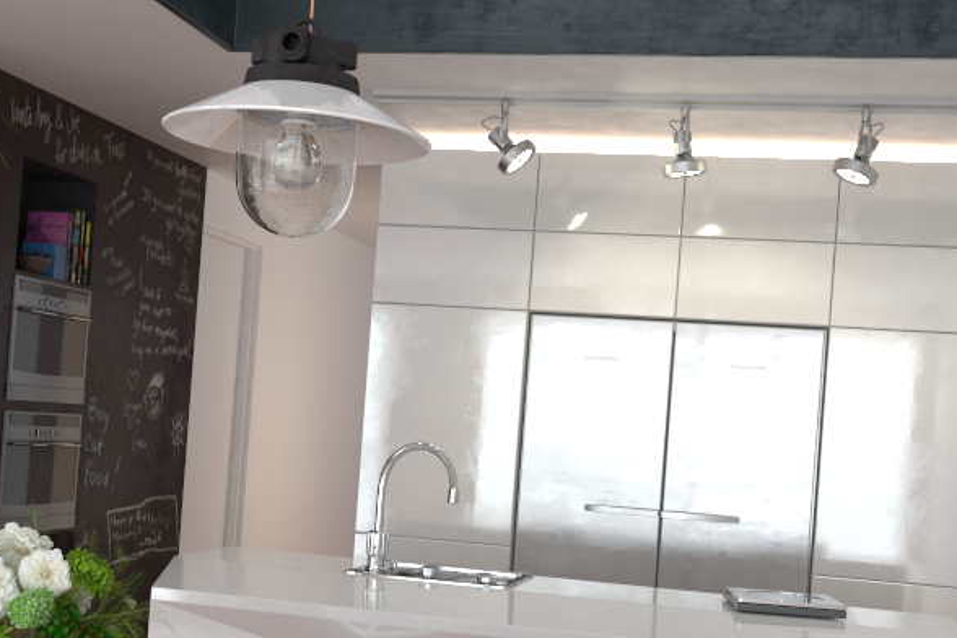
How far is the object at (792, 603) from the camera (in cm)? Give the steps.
Edge pixels: (724, 599), (846, 607)
Actual span ~ 34.9 cm
Span in pixels = sqrt((846 - 724)**2 + (607 - 599)**2) = 122 px
Focal length ~ 1440 px
Distance = focal length * actual span / span in pixels = 1440 * 34.9 / 122 = 411.9 cm
